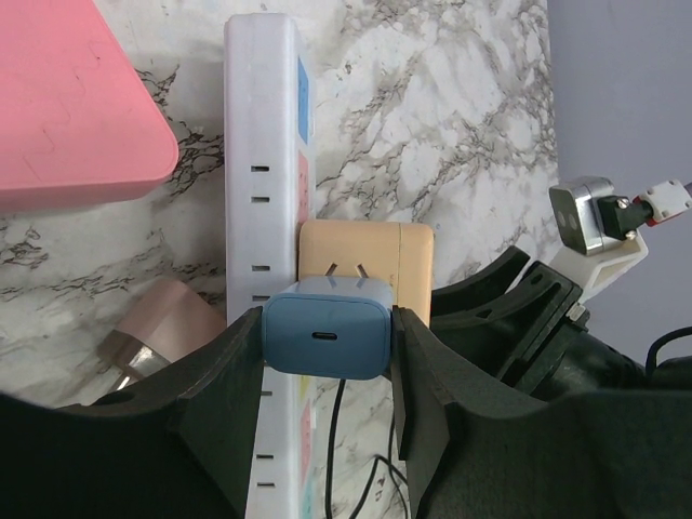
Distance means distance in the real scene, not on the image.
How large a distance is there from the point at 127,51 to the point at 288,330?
15.5 centimetres

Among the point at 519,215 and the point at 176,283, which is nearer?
the point at 176,283

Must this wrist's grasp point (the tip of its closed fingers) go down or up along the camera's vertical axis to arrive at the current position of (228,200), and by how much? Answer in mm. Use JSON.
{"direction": "up", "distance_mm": 46}

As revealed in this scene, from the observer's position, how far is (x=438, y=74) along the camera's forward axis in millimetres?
391

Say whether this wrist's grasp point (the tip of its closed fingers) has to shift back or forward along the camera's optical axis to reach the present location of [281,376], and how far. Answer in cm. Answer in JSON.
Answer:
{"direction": "forward", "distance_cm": 3.6}

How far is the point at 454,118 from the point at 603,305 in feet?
1.635

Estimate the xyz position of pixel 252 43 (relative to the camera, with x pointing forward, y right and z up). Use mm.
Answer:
(173, -40, 91)

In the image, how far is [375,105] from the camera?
0.326 metres

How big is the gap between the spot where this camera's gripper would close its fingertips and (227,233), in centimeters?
6.4

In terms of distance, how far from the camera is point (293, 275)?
0.599 feet

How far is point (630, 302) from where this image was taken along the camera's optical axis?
69.1 centimetres

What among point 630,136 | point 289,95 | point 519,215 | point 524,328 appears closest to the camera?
point 289,95

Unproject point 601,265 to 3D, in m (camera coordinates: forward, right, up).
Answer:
(0.232, 0.139, 0.000)

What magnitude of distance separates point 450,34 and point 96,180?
1.225ft

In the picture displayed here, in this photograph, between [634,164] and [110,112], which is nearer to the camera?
[110,112]

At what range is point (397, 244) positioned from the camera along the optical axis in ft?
0.586

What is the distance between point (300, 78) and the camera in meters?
0.187

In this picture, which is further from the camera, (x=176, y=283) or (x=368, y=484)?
(x=368, y=484)

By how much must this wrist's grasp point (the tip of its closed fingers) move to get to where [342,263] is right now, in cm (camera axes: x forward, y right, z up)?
(3.1, 0.4, 1.9)

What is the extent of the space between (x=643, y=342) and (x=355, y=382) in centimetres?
62.0

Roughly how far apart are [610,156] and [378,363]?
65.5 centimetres

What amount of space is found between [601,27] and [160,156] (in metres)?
0.666

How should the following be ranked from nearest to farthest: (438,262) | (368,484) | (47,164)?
(47,164)
(368,484)
(438,262)

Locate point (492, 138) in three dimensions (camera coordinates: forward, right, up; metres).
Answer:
(0.481, 0.163, 0.143)

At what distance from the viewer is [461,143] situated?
0.428m

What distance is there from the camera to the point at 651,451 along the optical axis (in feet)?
0.103

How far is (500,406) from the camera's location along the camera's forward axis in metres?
0.068
